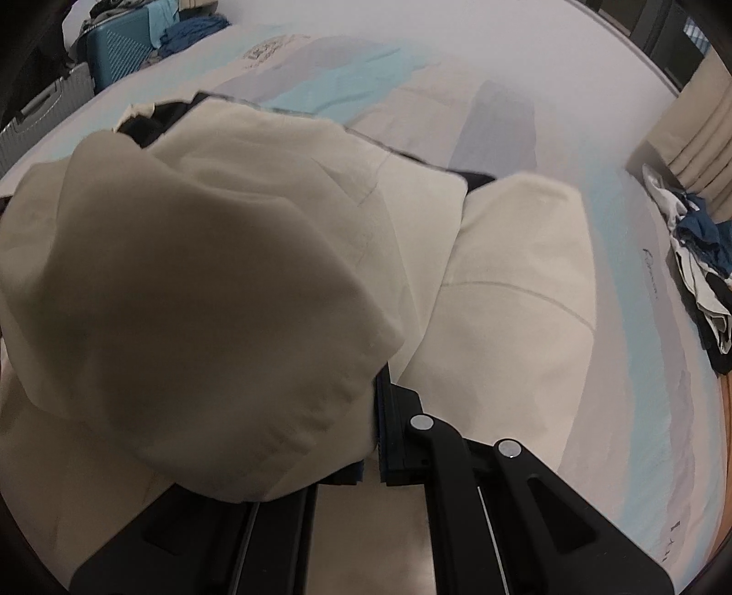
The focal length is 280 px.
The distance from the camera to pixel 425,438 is 0.068 meters.
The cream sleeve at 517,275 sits 0.141 meters from the camera.
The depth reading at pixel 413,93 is 0.413 meters.
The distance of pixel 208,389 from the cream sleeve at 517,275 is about 0.148 meters.
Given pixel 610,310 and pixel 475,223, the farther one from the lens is pixel 610,310.
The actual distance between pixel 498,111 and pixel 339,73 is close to 0.326 meters.
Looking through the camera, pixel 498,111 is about 0.445 meters away.
